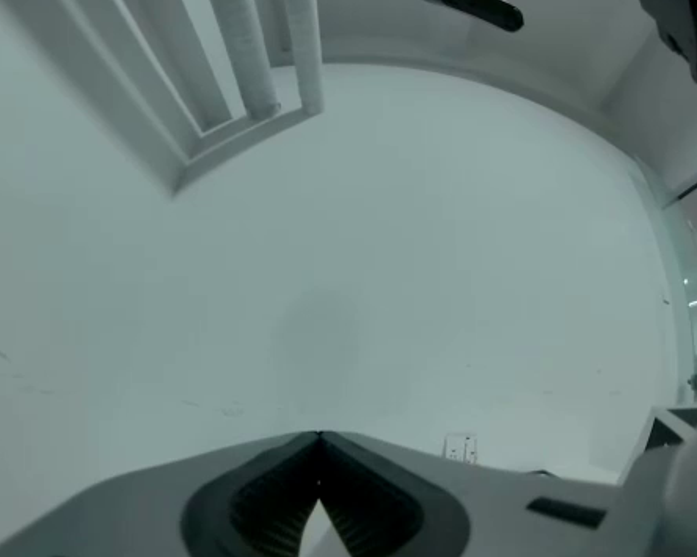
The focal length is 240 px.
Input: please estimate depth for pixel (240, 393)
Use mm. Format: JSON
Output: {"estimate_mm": 507}
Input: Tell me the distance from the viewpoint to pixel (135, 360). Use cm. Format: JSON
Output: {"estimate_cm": 51.3}
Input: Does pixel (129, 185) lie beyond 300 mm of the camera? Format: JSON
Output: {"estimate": true}
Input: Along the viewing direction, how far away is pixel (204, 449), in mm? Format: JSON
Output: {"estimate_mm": 444}
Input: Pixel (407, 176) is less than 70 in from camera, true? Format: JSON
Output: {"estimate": true}
